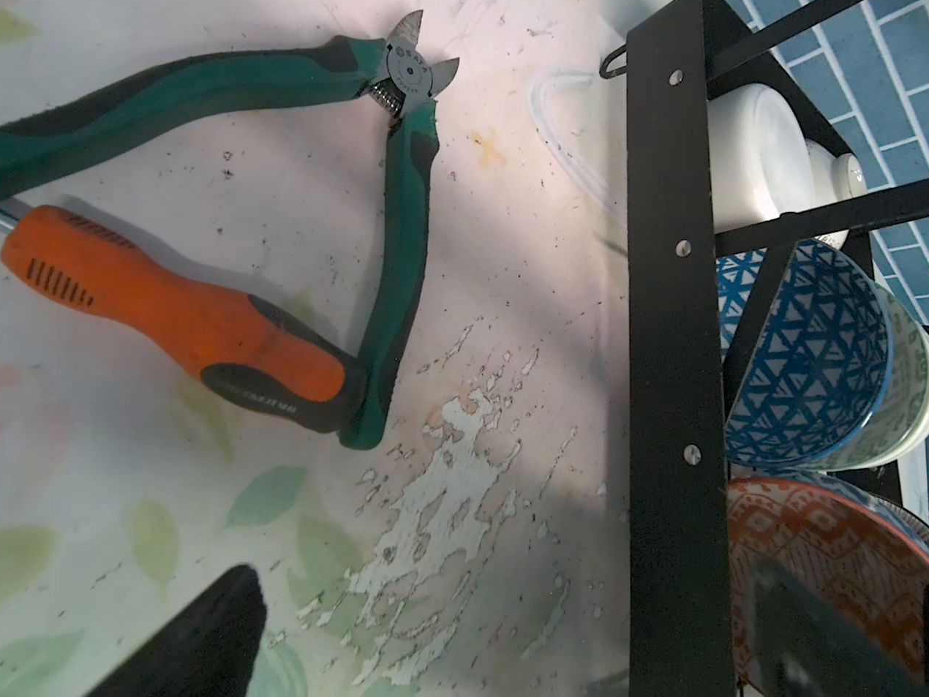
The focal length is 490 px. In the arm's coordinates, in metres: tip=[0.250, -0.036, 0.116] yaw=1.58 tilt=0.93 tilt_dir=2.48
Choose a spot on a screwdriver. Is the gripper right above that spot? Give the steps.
Screwdriver: at (265, 363)
Where the gripper would land: (296, 507)
Error right in the picture ≈ -0.024 m
Error up in the picture ≈ 0.043 m
Picture right, in the arm's axes = (cos(yaw), sin(yaw)) = (cos(1.58), sin(1.58)) = (-0.009, 1.000)
Picture up, in the arm's axes = (-sin(yaw), cos(yaw)) = (-1.000, -0.009)
Move = error right × picture right + error up × picture up = -0.024 × (-0.009, 1.000) + 0.043 × (-1.000, -0.009) = (-0.043, -0.024) m
Target = tip + move = (0.250, -0.036) + (-0.043, -0.024) = (0.207, -0.060) m
Distance to move = √((-0.043)² + (-0.024)²) = 0.049 m
Lined up (within 0.02 m)? 0.049 ≥ 0.02, so no
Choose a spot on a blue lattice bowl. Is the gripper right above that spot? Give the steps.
Blue lattice bowl: at (821, 363)
Where the gripper would land: (296, 507)
Error right in the picture ≈ 0.210 m
Error up in the picture ≈ 0.052 m
Picture right, in the arm's axes = (cos(yaw), sin(yaw)) = (cos(1.58), sin(1.58)) = (-0.009, 1.000)
Picture up, in the arm's axes = (-sin(yaw), cos(yaw)) = (-1.000, -0.009)
Move = error right × picture right + error up × picture up = 0.210 × (-0.009, 1.000) + 0.052 × (-1.000, -0.009) = (-0.054, 0.210) m
Target = tip + move = (0.250, -0.036) + (-0.054, 0.210) = (0.196, 0.174) m
Distance to move = √((-0.054)² + 0.210²) = 0.217 m
Lined up (within 0.02 m)? 0.217 ≥ 0.02, so no
